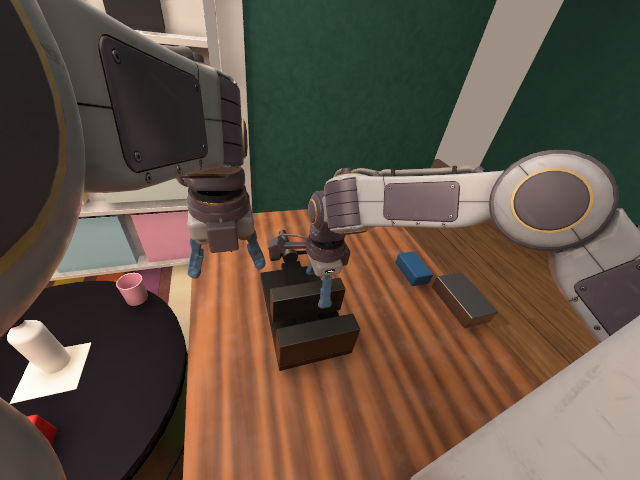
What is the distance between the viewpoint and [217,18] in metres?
1.28

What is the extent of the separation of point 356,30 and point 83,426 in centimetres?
198.5

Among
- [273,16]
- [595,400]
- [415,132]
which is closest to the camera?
[595,400]

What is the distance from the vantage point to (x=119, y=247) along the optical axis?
155.0 cm

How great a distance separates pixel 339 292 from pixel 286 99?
1438 millimetres

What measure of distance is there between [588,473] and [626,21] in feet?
11.89

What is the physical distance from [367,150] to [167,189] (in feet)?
4.41

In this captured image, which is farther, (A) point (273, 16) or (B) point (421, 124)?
(B) point (421, 124)

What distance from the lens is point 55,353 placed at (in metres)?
0.74

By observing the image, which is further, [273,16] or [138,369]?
[273,16]

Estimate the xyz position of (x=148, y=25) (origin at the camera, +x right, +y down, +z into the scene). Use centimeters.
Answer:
(-64.3, -80.4, 104.1)

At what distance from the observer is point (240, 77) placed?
1457 mm

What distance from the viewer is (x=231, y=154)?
8.08 inches

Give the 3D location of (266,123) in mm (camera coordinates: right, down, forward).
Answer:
(-328, -713, 1701)

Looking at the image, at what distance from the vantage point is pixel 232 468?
0.43m

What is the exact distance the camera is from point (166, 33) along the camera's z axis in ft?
3.60

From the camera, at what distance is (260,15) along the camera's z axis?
1368 mm

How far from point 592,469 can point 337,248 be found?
1.265 ft

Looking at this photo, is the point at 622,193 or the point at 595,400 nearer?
the point at 595,400

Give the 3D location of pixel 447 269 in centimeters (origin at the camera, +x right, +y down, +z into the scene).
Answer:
(96.0, 22.2, 209.1)

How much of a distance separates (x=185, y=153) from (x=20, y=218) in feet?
0.35

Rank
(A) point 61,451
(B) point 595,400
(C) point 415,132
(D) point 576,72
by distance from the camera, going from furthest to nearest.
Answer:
(D) point 576,72 → (C) point 415,132 → (A) point 61,451 → (B) point 595,400

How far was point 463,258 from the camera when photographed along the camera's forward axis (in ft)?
7.27
